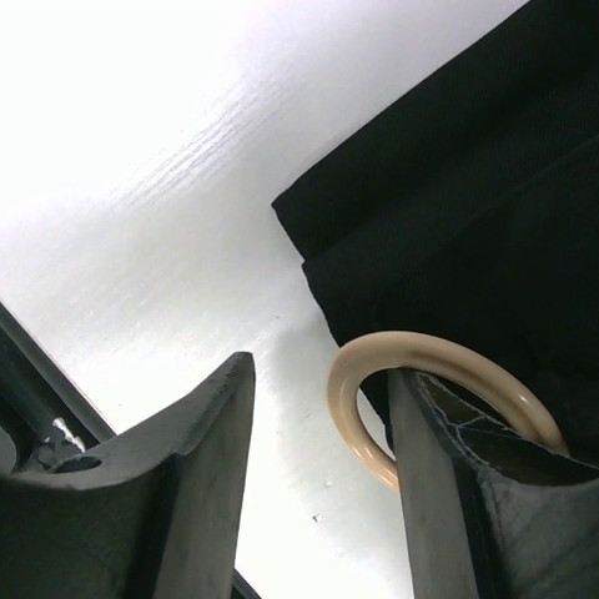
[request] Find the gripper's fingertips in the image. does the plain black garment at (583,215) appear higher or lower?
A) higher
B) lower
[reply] A
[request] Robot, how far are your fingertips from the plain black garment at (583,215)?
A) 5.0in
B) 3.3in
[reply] B
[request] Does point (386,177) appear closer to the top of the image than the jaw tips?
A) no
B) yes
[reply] B
